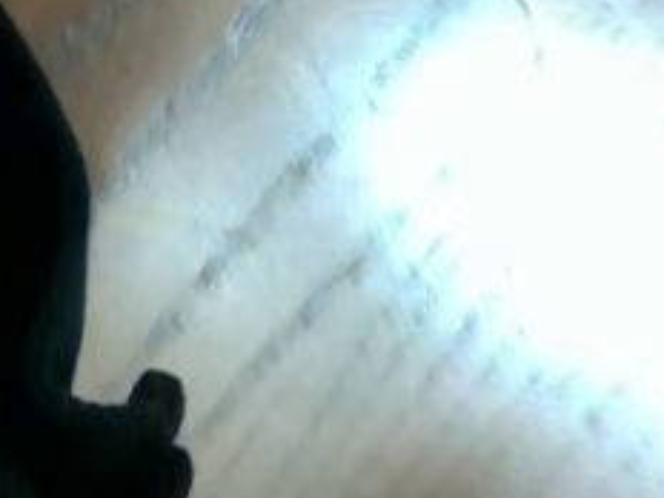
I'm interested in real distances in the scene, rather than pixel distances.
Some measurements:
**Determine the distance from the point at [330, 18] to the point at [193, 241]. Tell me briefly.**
Looks like 0.035 meters.

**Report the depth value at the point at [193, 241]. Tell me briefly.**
Approximately 0.127 meters.

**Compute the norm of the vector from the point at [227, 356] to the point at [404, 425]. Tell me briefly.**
Looks like 0.031 meters.

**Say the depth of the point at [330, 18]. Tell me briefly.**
About 0.115 meters from the camera.

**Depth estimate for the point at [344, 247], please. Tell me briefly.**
About 0.132 meters from the camera.

